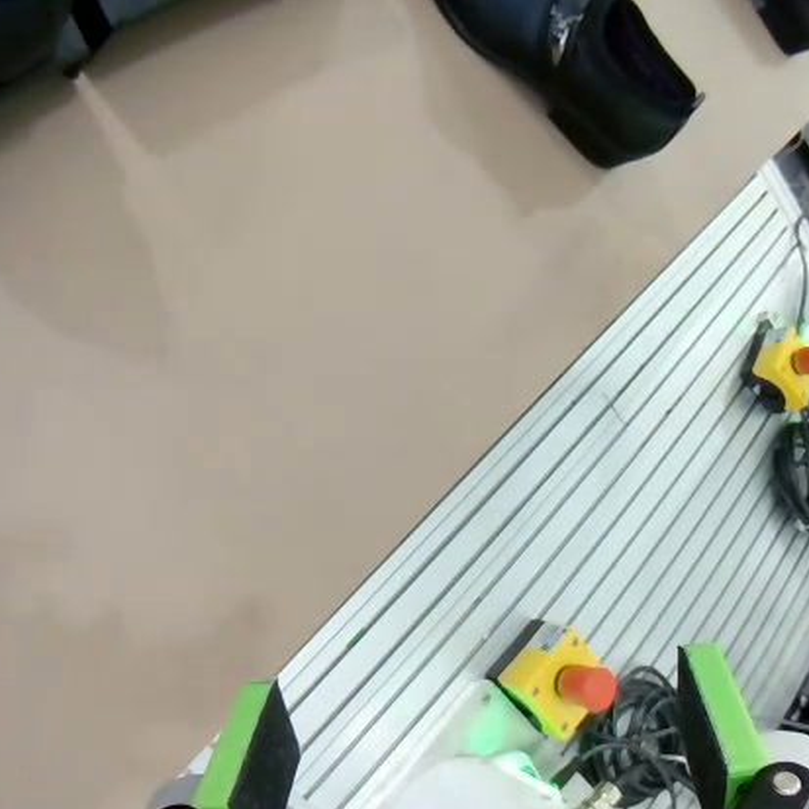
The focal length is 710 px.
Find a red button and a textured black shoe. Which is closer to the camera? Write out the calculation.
Red button: at (590, 688), depth ≈ 55.8 cm
Textured black shoe: at (590, 55), depth ≈ 44.4 cm
Depths: 44.4 < 55.8
Closer: textured black shoe
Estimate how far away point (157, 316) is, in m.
0.356
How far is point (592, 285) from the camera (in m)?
0.524
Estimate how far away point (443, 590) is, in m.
0.602
